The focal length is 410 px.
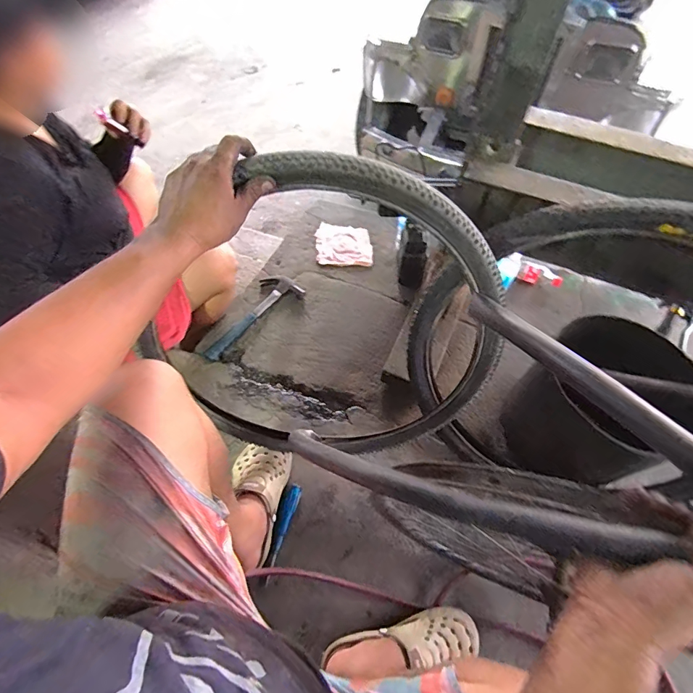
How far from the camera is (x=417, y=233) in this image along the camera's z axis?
3.784 ft

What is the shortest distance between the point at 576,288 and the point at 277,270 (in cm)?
93.1

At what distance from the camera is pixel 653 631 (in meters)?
0.30

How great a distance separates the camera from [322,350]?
3.760 feet

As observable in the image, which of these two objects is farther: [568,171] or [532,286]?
[532,286]

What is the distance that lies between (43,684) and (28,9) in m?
1.05

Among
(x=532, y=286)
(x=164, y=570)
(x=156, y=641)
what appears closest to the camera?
(x=156, y=641)

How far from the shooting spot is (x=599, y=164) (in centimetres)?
82.2

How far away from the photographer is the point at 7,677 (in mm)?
212

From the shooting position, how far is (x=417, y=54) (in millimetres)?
2216

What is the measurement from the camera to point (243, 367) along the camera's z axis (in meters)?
1.12

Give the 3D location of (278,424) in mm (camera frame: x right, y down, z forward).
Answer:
(-169, 195, 1035)

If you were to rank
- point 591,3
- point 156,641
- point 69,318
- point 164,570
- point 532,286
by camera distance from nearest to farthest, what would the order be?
point 156,641 < point 69,318 < point 164,570 < point 532,286 < point 591,3

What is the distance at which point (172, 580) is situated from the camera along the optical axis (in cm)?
46.2

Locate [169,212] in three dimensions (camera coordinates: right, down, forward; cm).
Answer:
(-20.4, -15.6, 48.0)

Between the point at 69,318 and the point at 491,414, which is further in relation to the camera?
the point at 491,414

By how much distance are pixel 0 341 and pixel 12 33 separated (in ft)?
2.51

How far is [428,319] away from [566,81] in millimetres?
1922

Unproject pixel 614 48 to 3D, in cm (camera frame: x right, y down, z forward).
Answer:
(120.5, -134.2, 186.4)

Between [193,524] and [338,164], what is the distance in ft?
1.54

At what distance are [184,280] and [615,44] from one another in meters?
2.17

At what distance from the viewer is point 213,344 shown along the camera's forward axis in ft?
3.74
